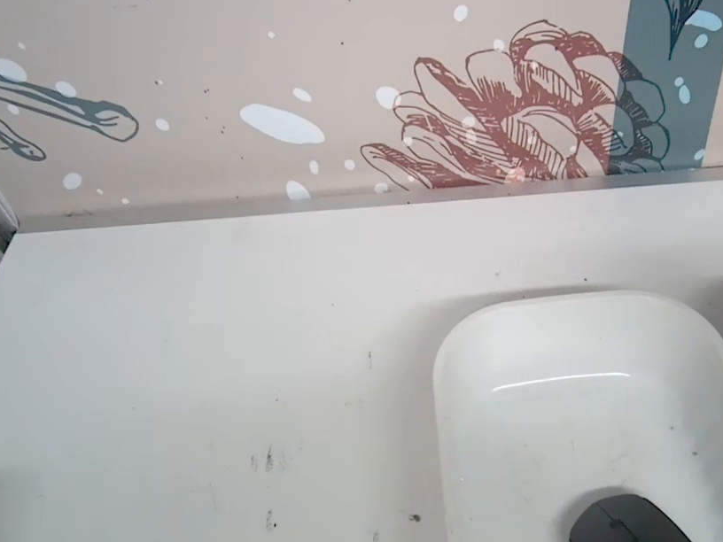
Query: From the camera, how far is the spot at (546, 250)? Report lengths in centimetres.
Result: 45.3 cm or so.
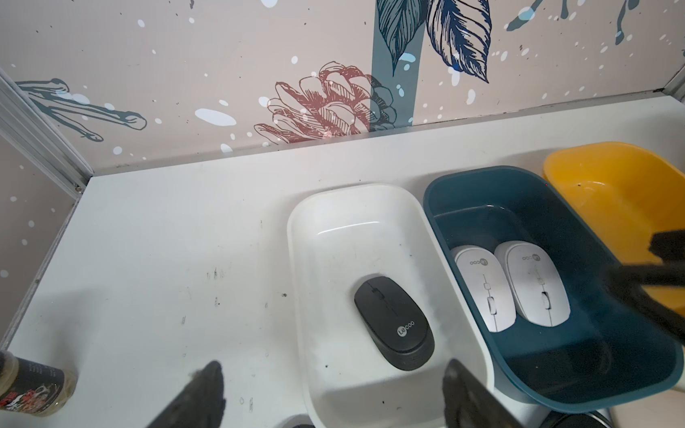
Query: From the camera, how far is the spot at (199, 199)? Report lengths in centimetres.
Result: 42.7 cm or so.
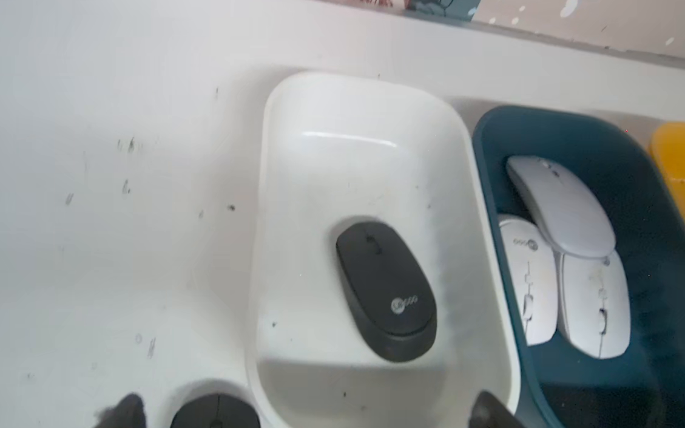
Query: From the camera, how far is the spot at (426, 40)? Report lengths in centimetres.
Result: 46.8 cm or so.
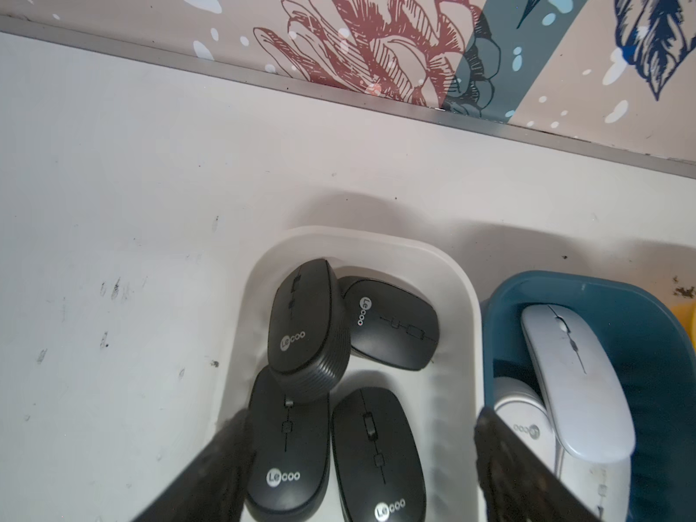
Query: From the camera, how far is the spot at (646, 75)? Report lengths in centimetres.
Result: 28.8 cm or so.
